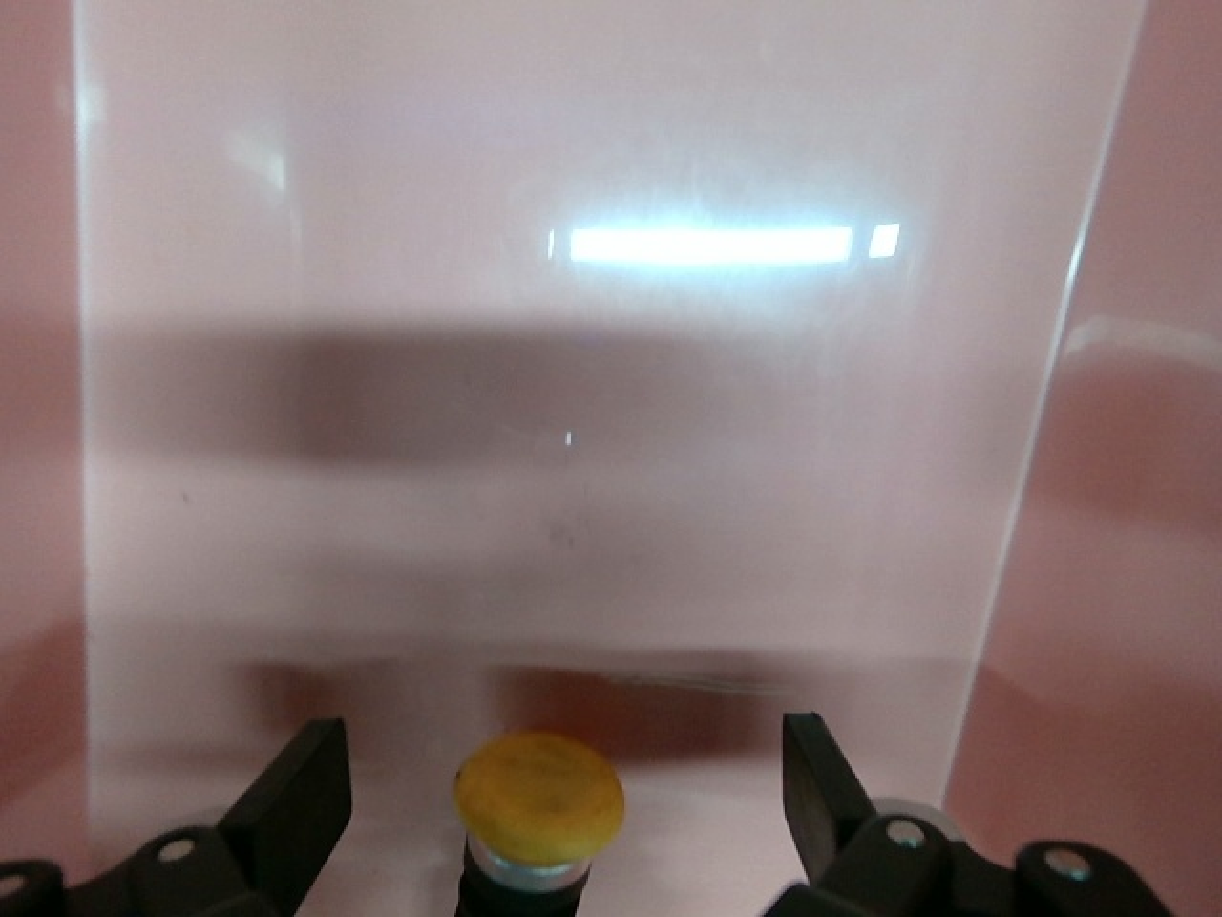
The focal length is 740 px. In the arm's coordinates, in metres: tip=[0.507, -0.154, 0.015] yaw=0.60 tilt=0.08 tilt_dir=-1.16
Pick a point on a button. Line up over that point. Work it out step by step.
Button: pixel (539, 803)
Spot straight below the gripper: (572, 685)
Gap right in the picture ≈ -0.005 m
Gap up in the picture ≈ -0.013 m
Picture right, in the arm's axes = (cos(yaw), sin(yaw)) = (cos(0.60), sin(0.60)) = (0.825, 0.565)
Picture up, in the arm's axes = (-sin(yaw), cos(yaw)) = (-0.565, 0.825)
Move = gap right × picture right + gap up × picture up = -0.005 × (0.825, 0.565) + (-0.013) × (-0.565, 0.825) = (0.003, -0.014) m
Target = tip + move = (0.507, -0.154) + (0.003, -0.014) = (0.510, -0.168) m
Distance to move = √(0.003² + (-0.014)²) = 0.014 m
Lined up already (within 0.02 m)? 0.014 < 0.02, so yes
